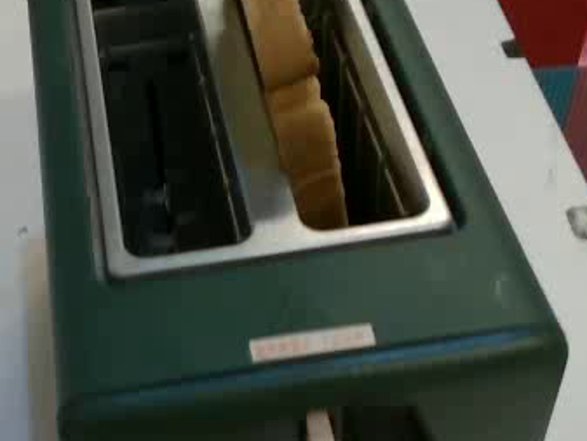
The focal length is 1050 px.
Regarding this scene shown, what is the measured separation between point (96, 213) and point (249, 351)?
0.061 meters

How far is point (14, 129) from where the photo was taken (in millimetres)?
552

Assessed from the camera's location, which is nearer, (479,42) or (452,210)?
(452,210)

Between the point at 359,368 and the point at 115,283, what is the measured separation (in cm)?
6.5

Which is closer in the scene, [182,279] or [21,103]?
[182,279]

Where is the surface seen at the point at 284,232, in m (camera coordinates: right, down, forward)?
(-0.002, 0.003, 0.274)

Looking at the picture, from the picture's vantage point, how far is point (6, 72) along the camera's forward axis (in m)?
0.583

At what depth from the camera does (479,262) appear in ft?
0.881

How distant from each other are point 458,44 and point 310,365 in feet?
1.196

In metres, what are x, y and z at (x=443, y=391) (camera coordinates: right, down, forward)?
(0.036, 0.041, 0.256)

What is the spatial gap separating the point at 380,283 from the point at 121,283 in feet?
0.213

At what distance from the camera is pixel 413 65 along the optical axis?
0.318 meters

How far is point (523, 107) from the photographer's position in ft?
1.785

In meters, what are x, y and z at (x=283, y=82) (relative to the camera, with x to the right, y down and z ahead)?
(-0.003, -0.036, 0.281)

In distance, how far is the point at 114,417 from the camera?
239 mm

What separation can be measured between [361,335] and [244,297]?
0.099 ft

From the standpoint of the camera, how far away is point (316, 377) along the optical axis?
9.72 inches

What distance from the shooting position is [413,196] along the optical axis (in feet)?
0.961

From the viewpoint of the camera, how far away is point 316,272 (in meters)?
0.266

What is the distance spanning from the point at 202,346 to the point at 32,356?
0.223 meters
